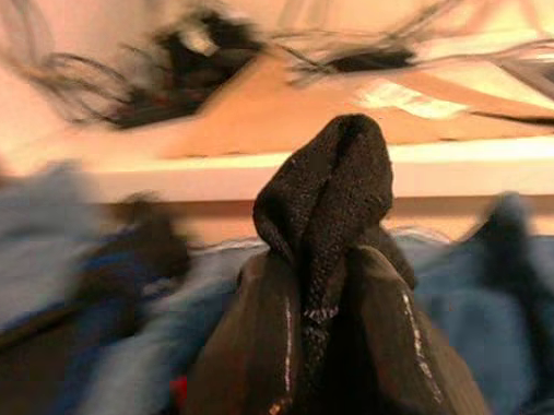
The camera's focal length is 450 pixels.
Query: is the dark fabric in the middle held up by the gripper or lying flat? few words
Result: Held up, bunched in the gripper
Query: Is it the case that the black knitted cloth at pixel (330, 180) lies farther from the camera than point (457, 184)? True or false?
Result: false
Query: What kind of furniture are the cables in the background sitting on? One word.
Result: Shelf
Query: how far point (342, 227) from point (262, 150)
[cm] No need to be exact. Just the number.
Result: 35
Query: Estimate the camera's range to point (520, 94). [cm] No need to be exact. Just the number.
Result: 49
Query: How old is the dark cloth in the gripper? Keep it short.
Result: Can't tell from a photo
